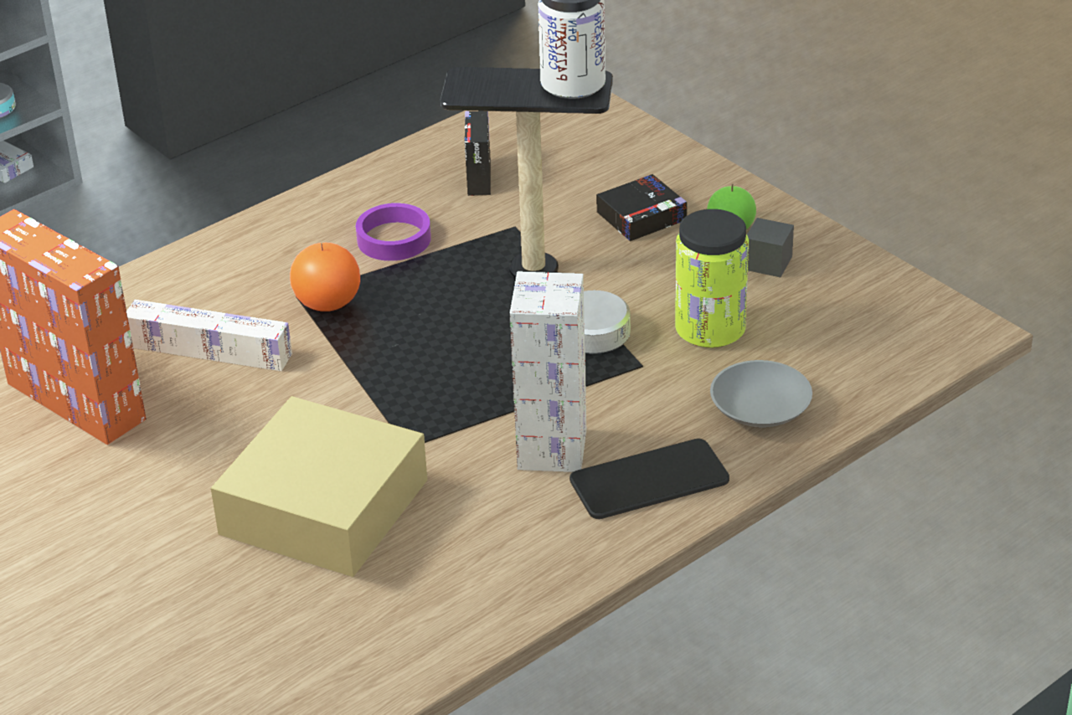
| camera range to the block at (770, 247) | 2.59 m |
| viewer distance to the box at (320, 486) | 2.23 m |
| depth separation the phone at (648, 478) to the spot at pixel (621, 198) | 0.39 m |
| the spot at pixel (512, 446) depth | 2.38 m |
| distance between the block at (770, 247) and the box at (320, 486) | 0.67 m |
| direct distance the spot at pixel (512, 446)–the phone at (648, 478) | 0.16 m |
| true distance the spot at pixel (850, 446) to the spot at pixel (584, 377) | 0.30 m |
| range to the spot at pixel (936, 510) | 3.26 m |
